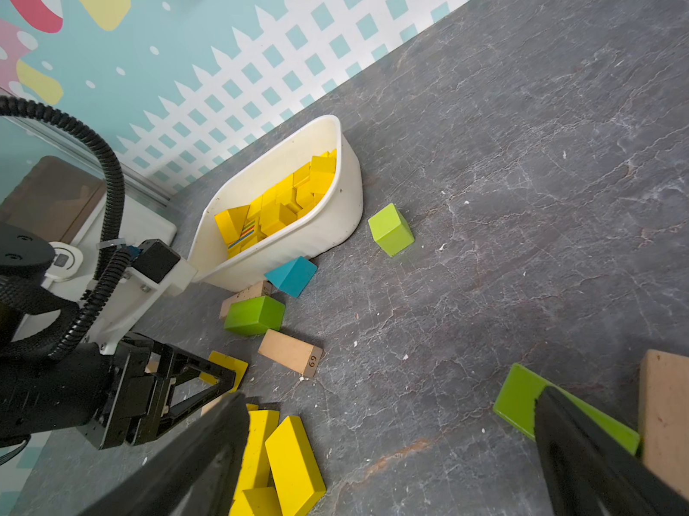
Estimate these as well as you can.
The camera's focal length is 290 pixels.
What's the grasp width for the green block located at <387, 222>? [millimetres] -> Looks like 33 millimetres.
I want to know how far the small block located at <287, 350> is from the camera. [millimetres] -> The camera is 283 millimetres from the small block located at <287, 350>.
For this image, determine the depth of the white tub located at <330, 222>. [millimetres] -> Estimated at 298 millimetres.
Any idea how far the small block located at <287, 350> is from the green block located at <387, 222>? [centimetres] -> Looks like 15.2 centimetres.
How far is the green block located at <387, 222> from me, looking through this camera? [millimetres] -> 272 millimetres.
